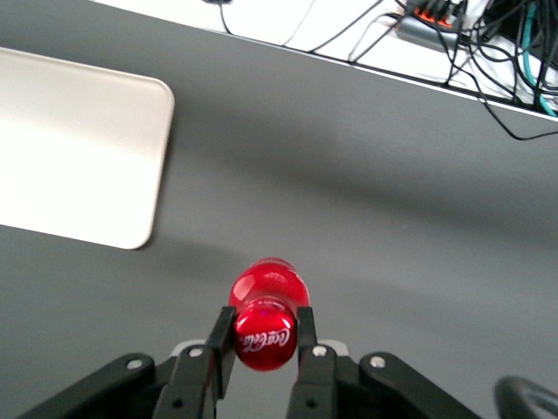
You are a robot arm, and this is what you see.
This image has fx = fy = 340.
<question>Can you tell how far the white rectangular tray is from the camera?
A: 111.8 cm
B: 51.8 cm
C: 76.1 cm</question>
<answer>B: 51.8 cm</answer>
